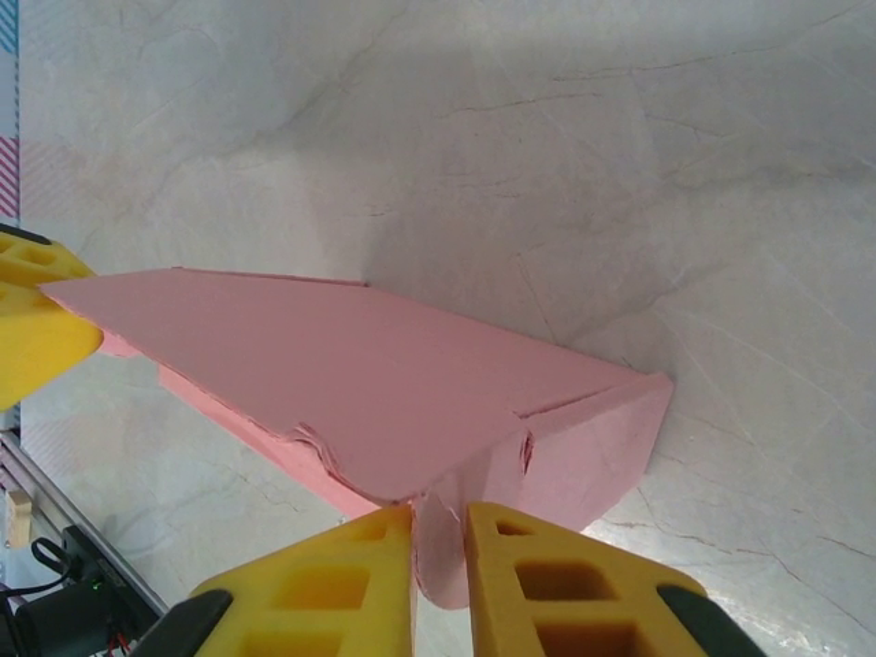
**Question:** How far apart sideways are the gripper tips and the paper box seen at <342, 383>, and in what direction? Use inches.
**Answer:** left: 0.9

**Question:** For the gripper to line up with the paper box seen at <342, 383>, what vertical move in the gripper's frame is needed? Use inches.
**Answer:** up: 0.3

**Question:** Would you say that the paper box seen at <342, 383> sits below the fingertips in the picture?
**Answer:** no

